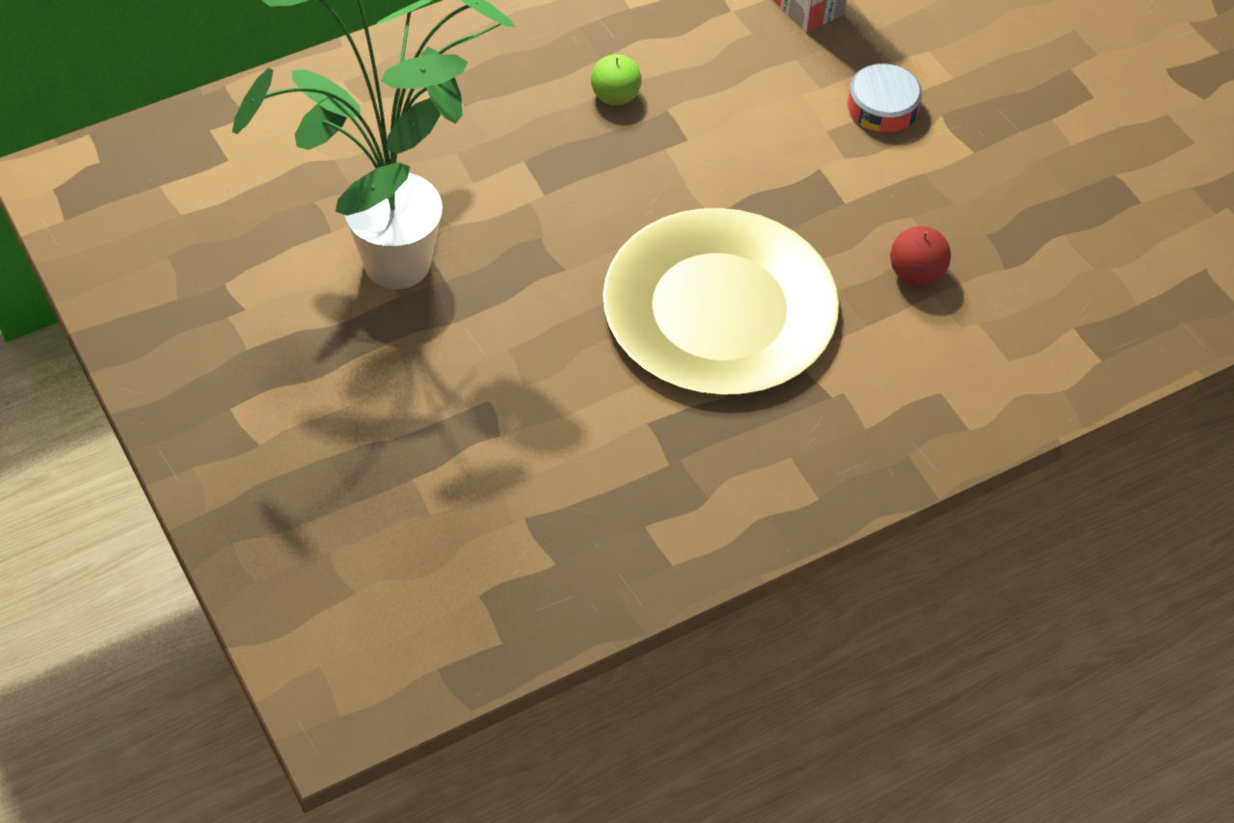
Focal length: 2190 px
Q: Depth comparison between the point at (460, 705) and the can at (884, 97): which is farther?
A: The can at (884, 97), I'd say.
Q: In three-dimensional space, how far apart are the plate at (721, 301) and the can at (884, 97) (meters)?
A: 0.34 metres or so.
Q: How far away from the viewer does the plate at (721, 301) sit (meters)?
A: I'd say 2.41 metres.
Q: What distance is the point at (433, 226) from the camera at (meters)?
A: It's 2.34 metres away.
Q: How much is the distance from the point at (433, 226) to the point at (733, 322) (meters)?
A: Roughly 0.34 metres.
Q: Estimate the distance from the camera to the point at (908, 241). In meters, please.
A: Roughly 2.40 metres from the viewpoint.
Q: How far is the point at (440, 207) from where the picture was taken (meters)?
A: Around 2.36 metres.
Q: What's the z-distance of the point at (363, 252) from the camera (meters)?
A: I'd estimate 2.37 metres.
